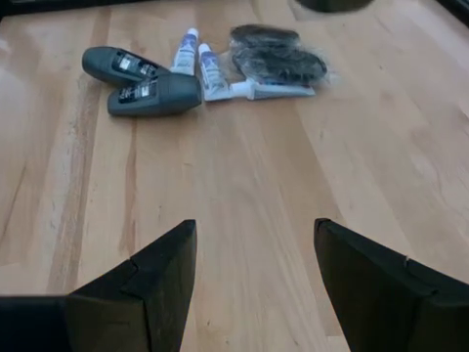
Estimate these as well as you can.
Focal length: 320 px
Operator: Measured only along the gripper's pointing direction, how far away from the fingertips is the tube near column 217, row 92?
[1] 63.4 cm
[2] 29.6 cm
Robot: [2]
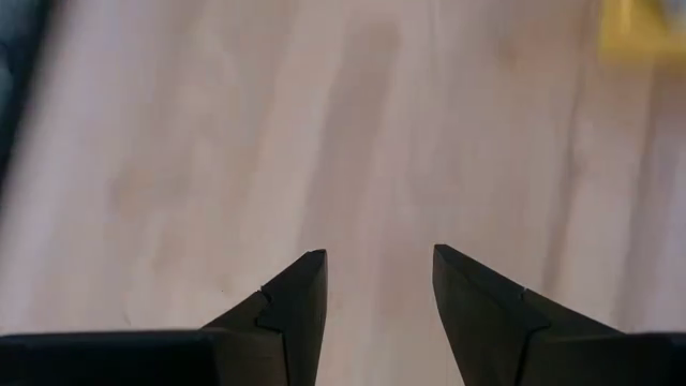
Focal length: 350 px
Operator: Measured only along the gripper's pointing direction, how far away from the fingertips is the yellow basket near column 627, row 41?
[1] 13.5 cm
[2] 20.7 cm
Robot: [1]
